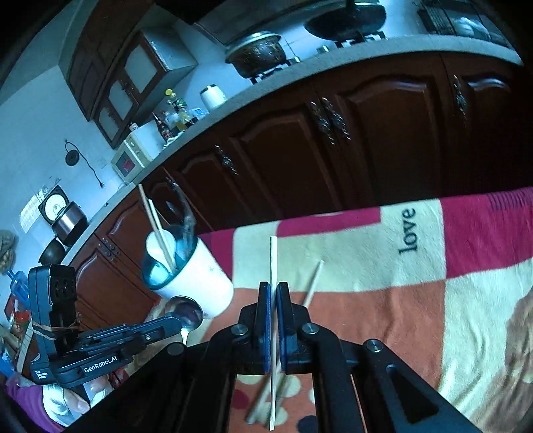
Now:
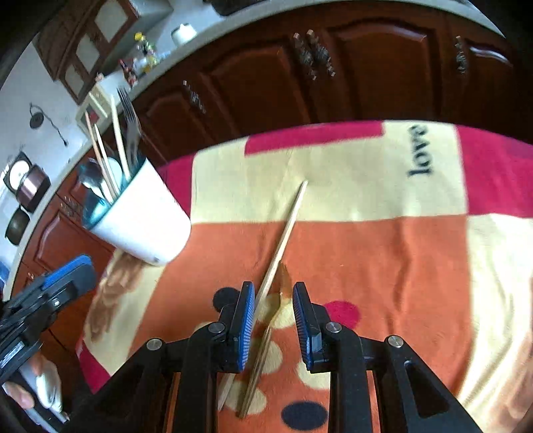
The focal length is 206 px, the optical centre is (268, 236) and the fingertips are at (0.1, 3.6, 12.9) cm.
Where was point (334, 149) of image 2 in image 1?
[343, 235]
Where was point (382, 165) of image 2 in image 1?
[379, 246]
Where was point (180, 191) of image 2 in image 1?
[223, 259]
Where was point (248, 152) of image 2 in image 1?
[278, 235]
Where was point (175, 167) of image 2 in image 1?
[218, 237]
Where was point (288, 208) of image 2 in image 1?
[309, 282]
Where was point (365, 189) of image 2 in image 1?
[366, 266]
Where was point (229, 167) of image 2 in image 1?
[263, 244]
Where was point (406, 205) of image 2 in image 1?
[395, 277]
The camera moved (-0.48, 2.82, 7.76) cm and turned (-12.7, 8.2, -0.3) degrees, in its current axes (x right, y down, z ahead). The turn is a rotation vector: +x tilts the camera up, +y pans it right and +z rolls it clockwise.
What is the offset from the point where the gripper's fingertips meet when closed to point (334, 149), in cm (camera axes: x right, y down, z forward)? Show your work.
Match in image 1: (343, 235)
Lens distortion: too large to triangulate
Estimated depth: about 18.4 cm
Right of the camera: about 6.6 cm
Down from the camera: about -8.7 cm
Offset = (right, down, depth) - fingertips = (6.6, -8.7, 18.4) - (0.1, 3.6, 12.9) = (6.5, -12.3, 5.5) cm
Would closing now pinch that exact spot? no
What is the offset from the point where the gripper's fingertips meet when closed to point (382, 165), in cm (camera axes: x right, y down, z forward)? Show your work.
Match in image 1: (379, 246)
Lens distortion: too large to triangulate
Estimated depth: about 16.2 cm
Right of the camera: about 10.7 cm
Down from the camera: about -6.7 cm
Offset = (right, down, depth) - fingertips = (10.7, -6.7, 16.2) - (0.1, 3.6, 12.9) = (10.6, -10.3, 3.3) cm
Would closing now pinch that exact spot? no
